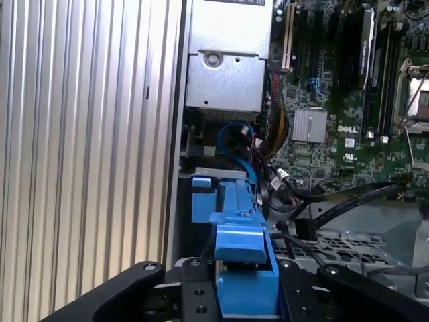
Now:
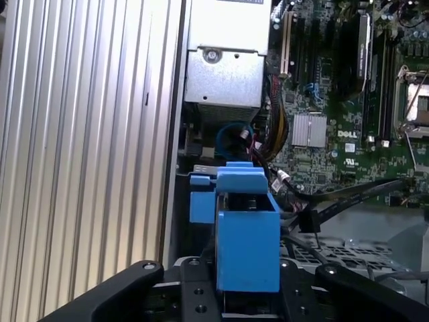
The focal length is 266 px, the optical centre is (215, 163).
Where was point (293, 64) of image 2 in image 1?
[295, 58]
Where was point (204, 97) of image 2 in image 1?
[205, 102]
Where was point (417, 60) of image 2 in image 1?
[421, 53]
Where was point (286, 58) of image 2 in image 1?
[288, 52]
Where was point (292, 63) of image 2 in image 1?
[294, 57]
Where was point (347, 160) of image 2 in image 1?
[346, 155]
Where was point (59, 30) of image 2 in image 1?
[57, 21]
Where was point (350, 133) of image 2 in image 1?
[350, 128]
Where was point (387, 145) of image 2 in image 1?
[386, 141]
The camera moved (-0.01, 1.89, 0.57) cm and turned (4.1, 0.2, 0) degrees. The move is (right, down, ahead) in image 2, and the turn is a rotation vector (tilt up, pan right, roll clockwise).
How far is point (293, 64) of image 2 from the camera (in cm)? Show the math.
In image 1: (295, 58)
Lens distortion: small
Without the rotation = (295, 58) rotated by (-4.1, -0.2, 0) degrees = (292, 80)
Shift in y = 80 − 64 = 16 px
Pixels from centre = 80 − 163 = -83 px
Depth = (focal length × move down − pixels from centre × move ahead) ÷ shift = (266 × 1.89 − (-83) × 0.57) ÷ 16 = (502.74 − (-47.31)) ÷ 16 = 550.05 ÷ 16 = 34.4 cm
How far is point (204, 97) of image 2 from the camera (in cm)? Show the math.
In image 1: (205, 102)
Lens distortion: small
Without the rotation = (205, 102) rotated by (-4.1, -0.2, 0) degrees = (204, 122)
Shift in y = 122 − 97 = 25 px
Pixels from centre = 122 − 163 = -41 px
Depth = (focal length × move down − pixels from centre × move ahead) ÷ shift = (266 × 1.89 − (-41) × 0.57) ÷ 25 = (502.74 − (-23.37)) ÷ 25 = 526.11 ÷ 25 = 21.0 cm
